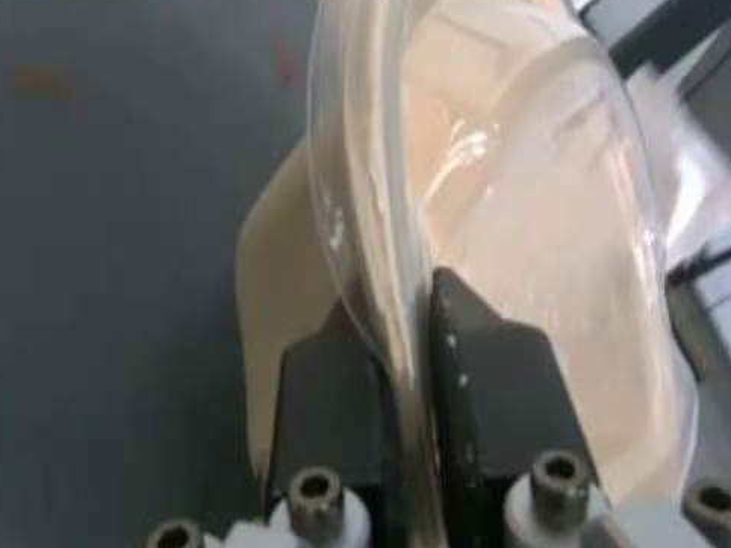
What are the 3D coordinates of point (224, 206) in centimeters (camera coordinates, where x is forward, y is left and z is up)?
(23.0, 4.4, 1.6)

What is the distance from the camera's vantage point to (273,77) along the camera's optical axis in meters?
0.305

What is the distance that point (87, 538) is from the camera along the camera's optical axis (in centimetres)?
13.8

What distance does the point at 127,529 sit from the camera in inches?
5.81

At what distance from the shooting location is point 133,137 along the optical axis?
0.206 meters

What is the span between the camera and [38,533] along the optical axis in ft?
0.427

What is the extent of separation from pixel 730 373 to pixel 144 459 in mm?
2694

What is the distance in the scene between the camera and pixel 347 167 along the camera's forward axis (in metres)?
0.132

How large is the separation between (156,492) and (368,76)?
81 millimetres

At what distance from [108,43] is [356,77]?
0.363ft

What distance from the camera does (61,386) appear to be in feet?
0.486

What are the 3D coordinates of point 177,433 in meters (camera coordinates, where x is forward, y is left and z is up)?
(0.171, 0.044, -0.028)

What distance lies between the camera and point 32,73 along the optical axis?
182 mm

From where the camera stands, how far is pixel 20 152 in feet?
0.546

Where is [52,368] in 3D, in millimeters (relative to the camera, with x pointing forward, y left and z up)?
(148, 64, -14)
